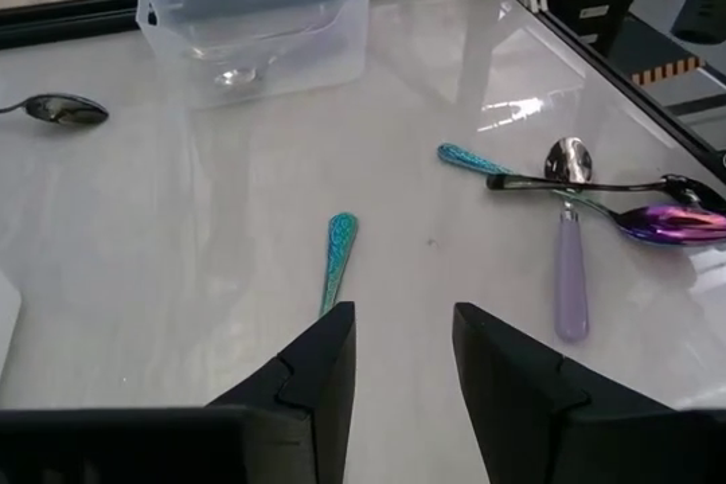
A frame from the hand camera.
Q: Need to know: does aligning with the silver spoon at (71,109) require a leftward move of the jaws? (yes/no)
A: yes
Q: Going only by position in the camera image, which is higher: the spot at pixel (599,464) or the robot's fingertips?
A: the robot's fingertips
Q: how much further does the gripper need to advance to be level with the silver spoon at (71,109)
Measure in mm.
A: 326
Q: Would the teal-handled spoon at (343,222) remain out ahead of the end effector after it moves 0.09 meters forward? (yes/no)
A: yes
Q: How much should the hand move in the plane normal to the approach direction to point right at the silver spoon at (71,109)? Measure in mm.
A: 286 to the left; 38 up
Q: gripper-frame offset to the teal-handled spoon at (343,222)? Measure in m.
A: 0.026 to the left; 0.037 down; 0.208 forward
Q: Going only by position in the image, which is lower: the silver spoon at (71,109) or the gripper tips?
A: the gripper tips
